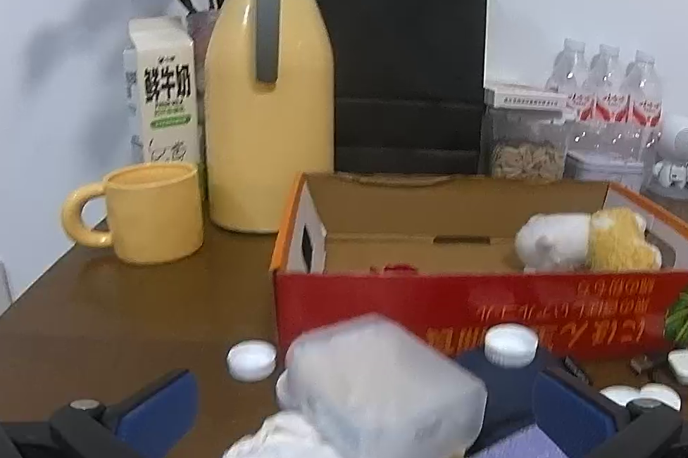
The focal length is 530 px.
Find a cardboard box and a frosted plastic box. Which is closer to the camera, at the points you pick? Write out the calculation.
Cardboard box: at (414, 250), depth ≈ 49.7 cm
Frosted plastic box: at (387, 399), depth ≈ 21.8 cm
Compare the depths: 21.8 < 49.7
Closer to the camera: frosted plastic box
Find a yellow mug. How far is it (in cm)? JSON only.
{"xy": [152, 202], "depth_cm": 43.8}
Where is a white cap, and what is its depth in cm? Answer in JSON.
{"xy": [508, 345], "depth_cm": 27.6}
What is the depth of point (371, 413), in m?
0.211
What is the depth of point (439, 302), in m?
0.293
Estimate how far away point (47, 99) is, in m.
0.710
